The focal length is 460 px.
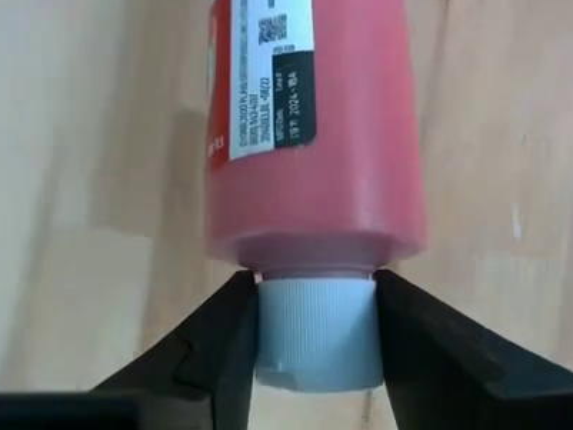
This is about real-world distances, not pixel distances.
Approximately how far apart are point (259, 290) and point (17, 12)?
0.165 m

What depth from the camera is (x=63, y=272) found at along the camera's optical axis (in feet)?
0.573

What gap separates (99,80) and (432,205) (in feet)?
0.423

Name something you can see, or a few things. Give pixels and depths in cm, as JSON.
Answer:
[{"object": "white cap", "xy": [315, 330], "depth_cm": 9.2}]

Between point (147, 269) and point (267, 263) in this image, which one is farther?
point (147, 269)

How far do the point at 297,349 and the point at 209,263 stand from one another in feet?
0.255

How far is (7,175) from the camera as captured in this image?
0.182m

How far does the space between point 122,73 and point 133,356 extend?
0.342ft

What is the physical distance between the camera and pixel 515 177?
0.144 metres

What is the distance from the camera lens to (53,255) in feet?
0.577

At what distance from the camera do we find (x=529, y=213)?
5.63 inches

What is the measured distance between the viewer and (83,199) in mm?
174

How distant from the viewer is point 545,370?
0.063 m

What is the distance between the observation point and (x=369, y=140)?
0.301ft

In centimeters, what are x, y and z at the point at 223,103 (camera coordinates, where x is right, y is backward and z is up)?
(-1.3, -9.8, 2.3)

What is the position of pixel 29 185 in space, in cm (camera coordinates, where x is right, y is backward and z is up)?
(-10.0, -18.0, 1.2)

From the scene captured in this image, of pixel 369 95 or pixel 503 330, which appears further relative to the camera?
pixel 503 330

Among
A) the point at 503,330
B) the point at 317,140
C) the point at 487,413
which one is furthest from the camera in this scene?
the point at 503,330
